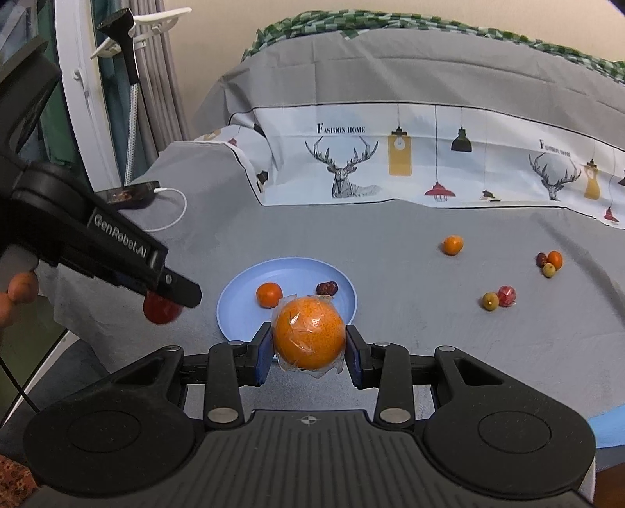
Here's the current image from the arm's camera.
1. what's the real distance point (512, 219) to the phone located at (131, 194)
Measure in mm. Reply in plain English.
It comes to 778 mm.
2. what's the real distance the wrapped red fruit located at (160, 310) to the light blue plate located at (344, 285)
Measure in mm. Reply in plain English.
It comes to 292 mm.
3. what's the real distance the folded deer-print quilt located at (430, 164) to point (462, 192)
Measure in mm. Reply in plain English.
It comes to 110 mm.
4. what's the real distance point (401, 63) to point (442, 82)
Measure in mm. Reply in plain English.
It comes to 114 mm.
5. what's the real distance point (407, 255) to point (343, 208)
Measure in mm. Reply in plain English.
It comes to 212 mm.
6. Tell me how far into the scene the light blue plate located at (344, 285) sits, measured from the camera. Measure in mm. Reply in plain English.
Estimated at 432 mm.
